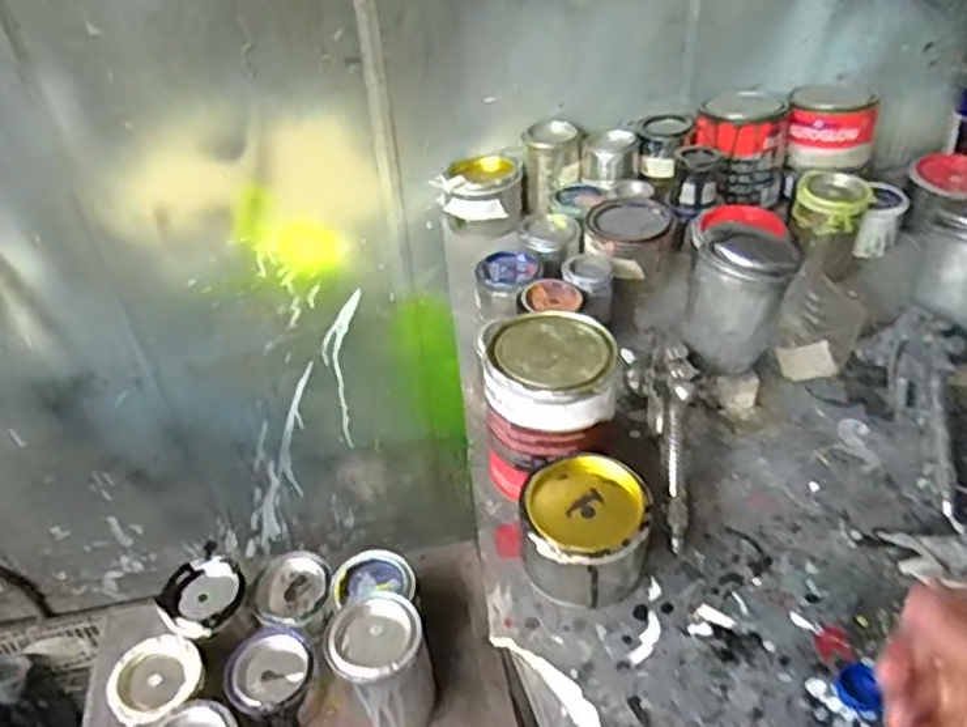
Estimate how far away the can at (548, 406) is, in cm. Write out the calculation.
Endpoints: (516, 315), (516, 501)
Physical size ≈ 15.7 cm
Size in pixels = 501 − 315 = 186 px
Focal length ≈ 820 px
Depth = focal length × physical size / size in pixels = 820 × 15.7 / 186 = 69.2 cm
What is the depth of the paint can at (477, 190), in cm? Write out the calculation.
Endpoints: (431, 184), (522, 184)
Physical size ≈ 11.8 cm
Size in pixels = 522 − 431 = 91 px
Depth = focal length × physical size / size in pixels = 820 × 11.8 / 91 = 106.3 cm
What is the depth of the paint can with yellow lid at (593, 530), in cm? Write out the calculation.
Endpoints: (586, 453), (586, 608)
Physical size ≈ 12.1 cm
Size in pixels = 608 − 453 = 155 px
Depth = focal length × physical size / size in pixels = 820 × 12.1 / 155 = 64.0 cm
